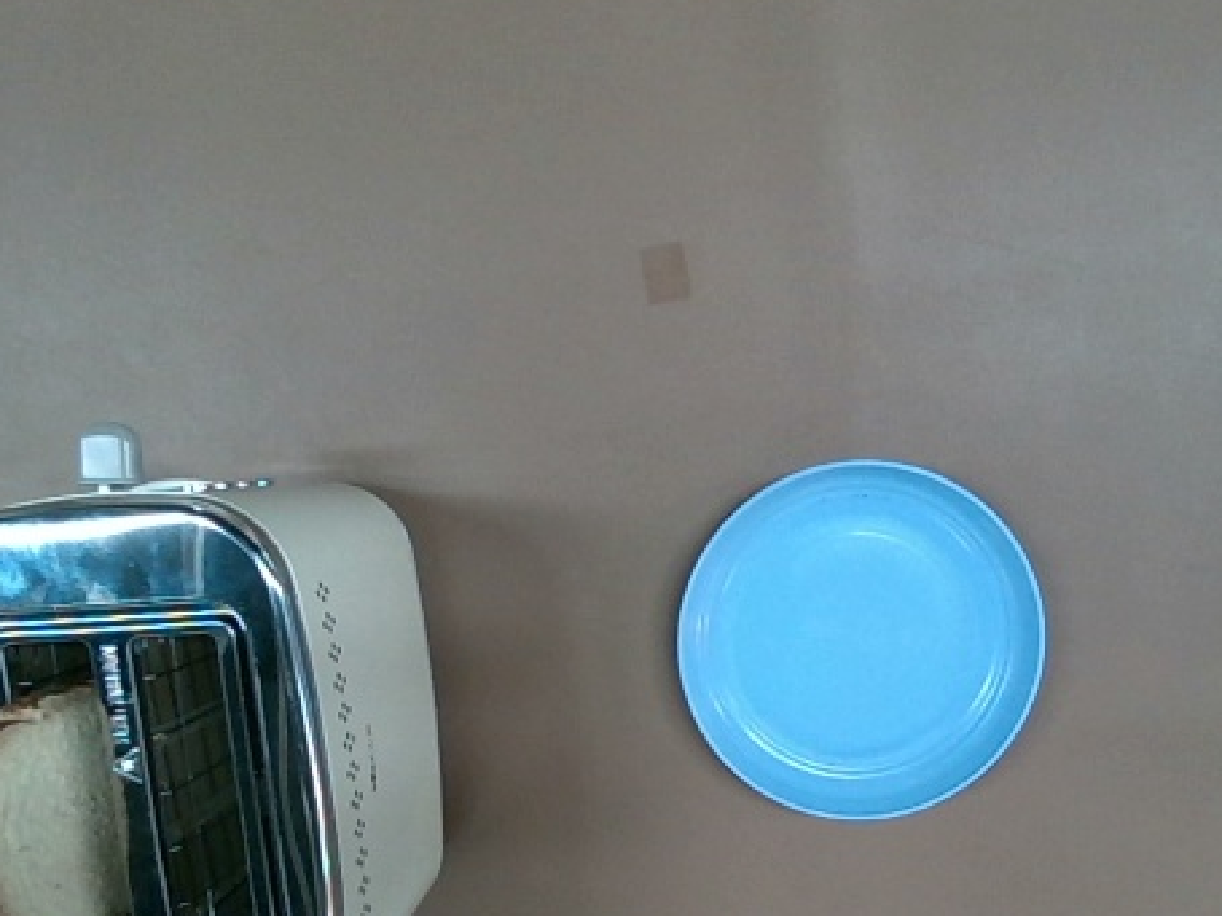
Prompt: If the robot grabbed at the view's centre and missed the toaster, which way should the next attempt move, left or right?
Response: left

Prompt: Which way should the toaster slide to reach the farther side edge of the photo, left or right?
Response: right

